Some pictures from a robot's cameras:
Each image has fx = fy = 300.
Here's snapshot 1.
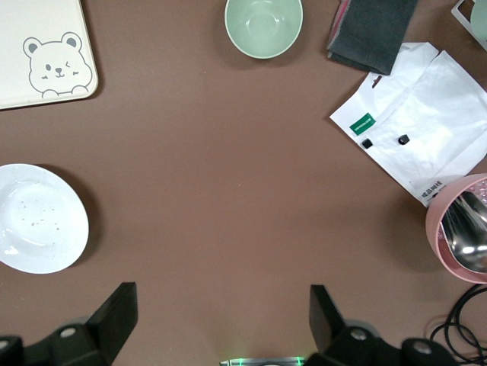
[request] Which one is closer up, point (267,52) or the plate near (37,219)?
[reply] Point (267,52).
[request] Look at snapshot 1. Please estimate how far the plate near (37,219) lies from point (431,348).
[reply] ~69.4 centimeters.
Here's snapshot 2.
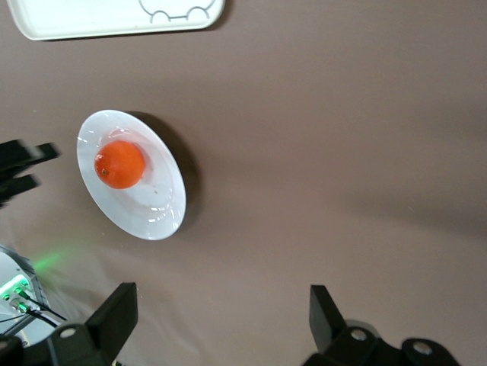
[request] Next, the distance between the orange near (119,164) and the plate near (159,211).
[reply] ~11.2 centimeters.
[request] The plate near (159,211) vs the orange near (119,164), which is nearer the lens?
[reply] The orange.
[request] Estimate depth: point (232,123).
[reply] ~39.3 centimeters.
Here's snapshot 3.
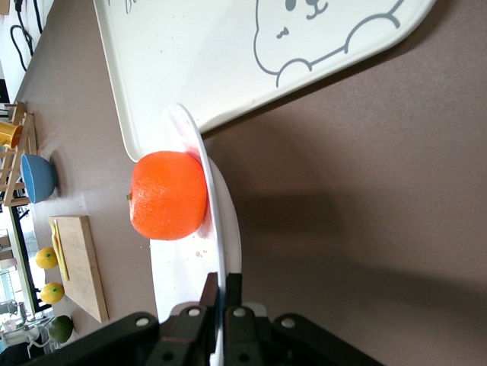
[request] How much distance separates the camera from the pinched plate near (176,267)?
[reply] ~27.0 centimeters.
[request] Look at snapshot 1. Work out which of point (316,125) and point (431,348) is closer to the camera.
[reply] Point (431,348).
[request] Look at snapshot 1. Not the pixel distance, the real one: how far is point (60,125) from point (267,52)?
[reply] ~40.5 centimeters.
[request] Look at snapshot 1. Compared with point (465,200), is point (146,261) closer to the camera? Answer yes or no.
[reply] No.
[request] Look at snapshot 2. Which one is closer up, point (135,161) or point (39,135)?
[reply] Point (135,161).
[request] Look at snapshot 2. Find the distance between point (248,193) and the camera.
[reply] ~42.9 centimeters.
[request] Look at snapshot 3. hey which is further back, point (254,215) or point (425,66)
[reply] Point (254,215).
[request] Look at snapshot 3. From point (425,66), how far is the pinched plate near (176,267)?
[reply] ~24.0 centimeters.
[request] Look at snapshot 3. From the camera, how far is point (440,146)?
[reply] ~15.5 centimeters.
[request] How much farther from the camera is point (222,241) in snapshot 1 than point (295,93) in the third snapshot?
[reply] 39.1 centimeters.
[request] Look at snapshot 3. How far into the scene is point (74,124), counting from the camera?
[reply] ~58.9 centimeters.
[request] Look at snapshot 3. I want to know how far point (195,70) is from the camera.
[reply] ~28.5 centimeters.
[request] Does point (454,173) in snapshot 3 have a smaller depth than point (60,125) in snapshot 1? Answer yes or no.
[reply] Yes.
